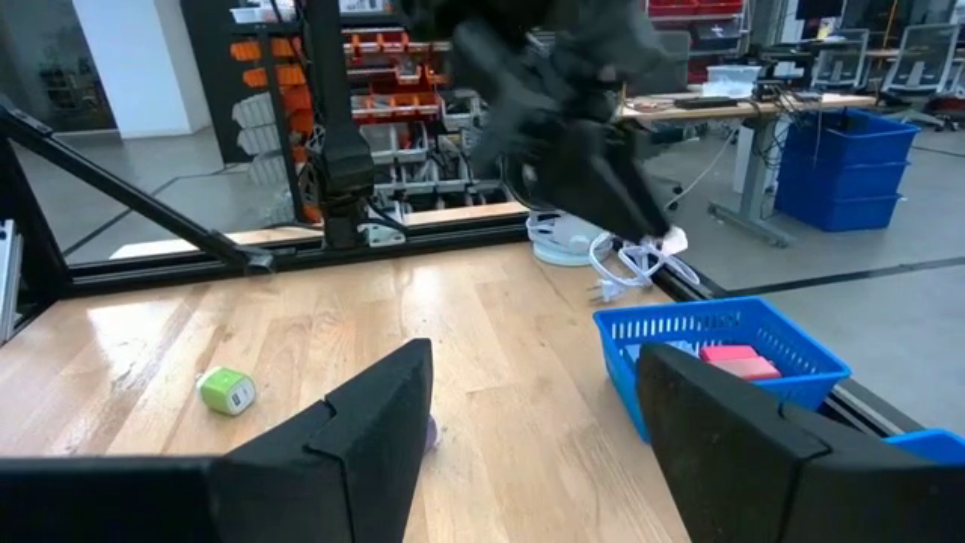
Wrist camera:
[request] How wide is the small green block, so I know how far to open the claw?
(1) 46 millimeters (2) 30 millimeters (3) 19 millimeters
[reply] (1) 46 millimeters
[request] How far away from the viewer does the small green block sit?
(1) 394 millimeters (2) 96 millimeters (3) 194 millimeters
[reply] (1) 394 millimeters
